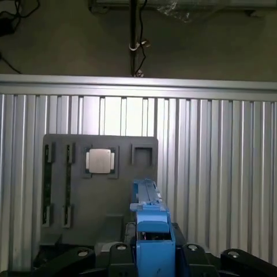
Would you say point (218, 159) sits under 20 cm away from the camera? Reply YES or NO.
Answer:
NO.
Would you say point (34, 114) sits under 70 cm away from the camera? Reply YES or NO.
Answer:
YES.
Would you say point (275, 34) sits under 320 cm away from the camera? Reply YES or NO.
Answer:
YES.
Would you say point (212, 213) sits under 30 cm away from the camera? Reply YES or NO.
Answer:
NO.
Would you say point (252, 202) sits under 90 cm away from the camera? Reply YES or NO.
Answer:
YES.
Would you say point (22, 14) sits under 300 cm away from the camera? Reply YES or NO.
Answer:
YES.
What is the distance between the camera and point (152, 52)?
Answer:
125.3 cm.
Now find how far point (218, 159) is from point (34, 114).
Answer:
34.4 cm.
